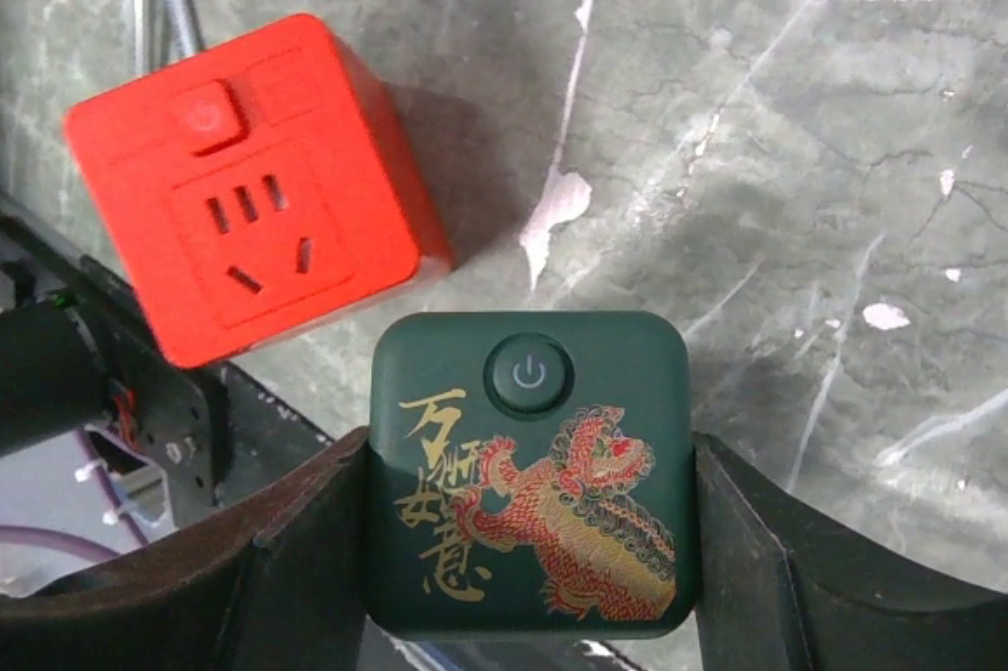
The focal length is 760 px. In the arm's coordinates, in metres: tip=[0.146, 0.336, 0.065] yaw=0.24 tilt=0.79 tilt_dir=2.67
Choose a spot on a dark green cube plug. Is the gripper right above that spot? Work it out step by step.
Dark green cube plug: at (532, 537)
Where the gripper would land: (540, 445)
Gap right in the image ≈ 0.017 m
Gap up in the image ≈ -0.001 m
Image right, in the arm's axes = (cos(yaw), sin(yaw)) = (cos(0.24), sin(0.24)) = (0.971, 0.238)
Image up, in the arm's axes = (-sin(yaw), cos(yaw)) = (-0.238, 0.971)
Move = gap right × image right + gap up × image up = 0.017 × (0.971, 0.238) + (-0.001) × (-0.238, 0.971) = (0.017, 0.003) m
New position = tip + move = (0.146, 0.336) + (0.017, 0.003) = (0.163, 0.339) m
Length of the move = √(0.017² + 0.003²) = 0.017 m
Lined up (within 0.02 m)? 0.017 < 0.02, so yes
